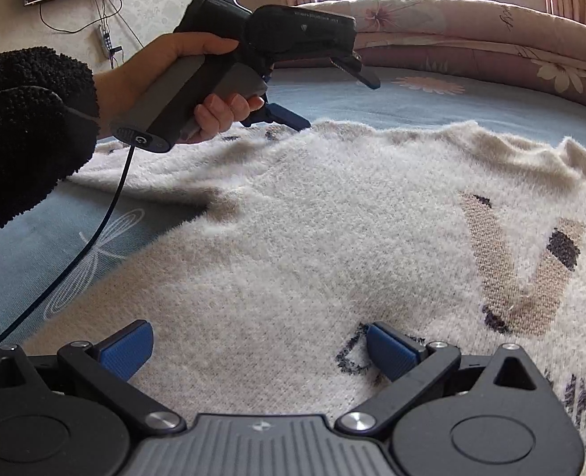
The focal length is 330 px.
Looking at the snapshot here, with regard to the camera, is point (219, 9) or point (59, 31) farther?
point (59, 31)

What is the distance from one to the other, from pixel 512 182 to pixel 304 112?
316mm

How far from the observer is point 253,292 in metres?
0.172

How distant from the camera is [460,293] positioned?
15.3 cm

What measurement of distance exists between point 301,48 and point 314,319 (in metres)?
0.206

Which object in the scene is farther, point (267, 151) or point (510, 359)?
point (267, 151)

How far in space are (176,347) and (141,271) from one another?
0.064 m

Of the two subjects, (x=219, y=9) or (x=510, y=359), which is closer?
(x=510, y=359)

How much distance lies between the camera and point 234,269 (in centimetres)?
18.9

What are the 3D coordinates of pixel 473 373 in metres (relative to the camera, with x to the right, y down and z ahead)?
(0.052, 0.037, 0.078)

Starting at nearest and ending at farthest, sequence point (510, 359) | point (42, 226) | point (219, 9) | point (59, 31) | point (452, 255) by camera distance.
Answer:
point (510, 359)
point (452, 255)
point (219, 9)
point (42, 226)
point (59, 31)

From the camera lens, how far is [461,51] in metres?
0.635

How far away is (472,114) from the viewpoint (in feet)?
1.344

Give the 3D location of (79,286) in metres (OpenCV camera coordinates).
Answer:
(-0.158, 0.036, 0.209)

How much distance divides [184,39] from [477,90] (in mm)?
576

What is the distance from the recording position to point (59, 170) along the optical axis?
7.10 inches

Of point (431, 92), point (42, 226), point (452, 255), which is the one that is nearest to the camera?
point (452, 255)

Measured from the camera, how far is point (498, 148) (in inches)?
10.10

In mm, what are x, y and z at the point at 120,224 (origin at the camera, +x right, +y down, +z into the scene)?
(-155, -13, 271)

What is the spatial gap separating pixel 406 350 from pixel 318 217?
132mm

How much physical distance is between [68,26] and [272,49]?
1779 mm

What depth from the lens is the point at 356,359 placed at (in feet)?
0.435

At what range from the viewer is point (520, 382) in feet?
0.217
